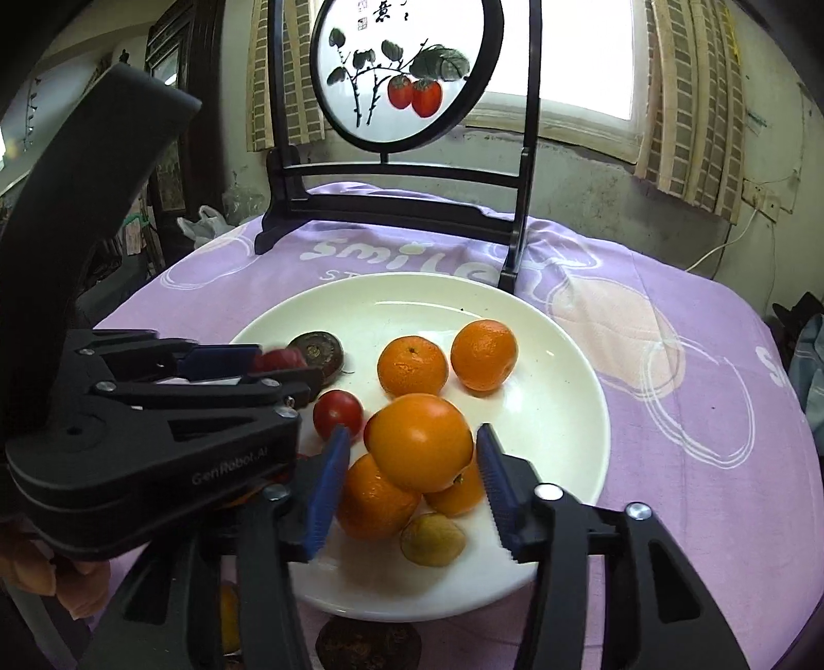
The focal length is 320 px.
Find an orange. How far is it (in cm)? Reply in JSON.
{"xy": [420, 447], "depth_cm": 11.1}
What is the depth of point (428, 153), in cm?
87.6
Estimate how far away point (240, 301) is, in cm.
29.8
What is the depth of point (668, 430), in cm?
17.7
